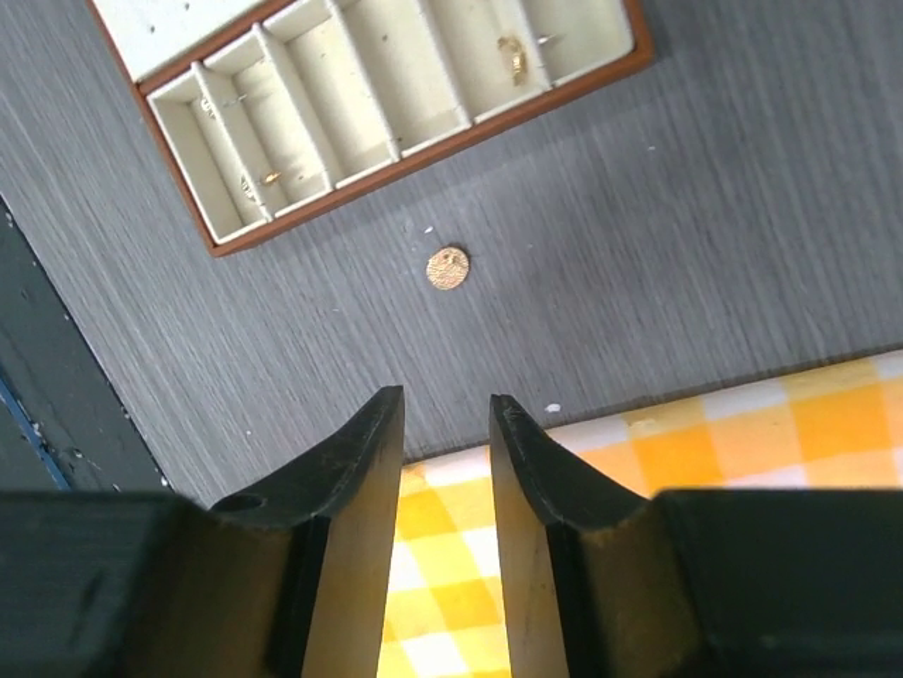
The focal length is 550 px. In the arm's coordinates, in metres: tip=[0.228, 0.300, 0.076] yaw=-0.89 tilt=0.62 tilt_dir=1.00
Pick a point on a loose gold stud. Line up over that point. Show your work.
Loose gold stud: at (447, 267)
Where the gripper would land: (481, 342)
Offset right in the image ≈ -0.012 m
Offset up in the image ≈ 0.029 m
Image right, in the arm's axes = (cos(yaw), sin(yaw)) = (cos(-0.89), sin(-0.89)) = (0.629, -0.777)
Image up, in the arm's axes = (-sin(yaw), cos(yaw)) = (0.777, 0.629)
Move = offset right · image right + offset up · image up = -0.012 · (0.629, -0.777) + 0.029 · (0.777, 0.629) = (0.015, 0.028) m
New position = tip + move = (0.228, 0.300) + (0.015, 0.028) = (0.243, 0.328) m
Length of the move = √(0.015² + 0.028²) = 0.032 m
Lined up before the move (within 0.02 m)? 0.032 ≥ 0.02, so no
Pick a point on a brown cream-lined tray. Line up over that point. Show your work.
Brown cream-lined tray: at (642, 54)
Where the gripper would land: (481, 342)
Offset right in the image ≈ 0.046 m
Offset up in the image ≈ 0.092 m
Image right, in the arm's axes = (cos(yaw), sin(yaw)) = (cos(-0.89), sin(-0.89)) = (0.629, -0.777)
Image up, in the arm's axes = (-sin(yaw), cos(yaw)) = (0.777, 0.629)
Move = offset right · image right + offset up · image up = 0.046 · (0.629, -0.777) + 0.092 · (0.777, 0.629) = (0.100, 0.022) m
New position = tip + move = (0.228, 0.300) + (0.100, 0.022) = (0.328, 0.322) m
Length of the move = √(0.100² + 0.022²) = 0.102 m
Lined up before the move (within 0.02 m)? 0.102 ≥ 0.02, so no
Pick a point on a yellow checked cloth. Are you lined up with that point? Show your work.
Yellow checked cloth: at (706, 466)
Where the gripper would land: (481, 342)
Offset right in the image ≈ 0.082 m
Offset up in the image ≈ -0.038 m
Image right, in the arm's axes = (cos(yaw), sin(yaw)) = (cos(-0.89), sin(-0.89)) = (0.629, -0.777)
Image up, in the arm's axes = (-sin(yaw), cos(yaw)) = (0.777, 0.629)
Move = offset right · image right + offset up · image up = 0.082 · (0.629, -0.777) + (-0.038) · (0.777, 0.629) = (0.022, -0.088) m
New position = tip + move = (0.228, 0.300) + (0.022, -0.088) = (0.250, 0.212) m
Length of the move = √(0.022² + (-0.088)²) = 0.091 m
Lined up (within 0.02 m)? 0.091 ≥ 0.02, so no
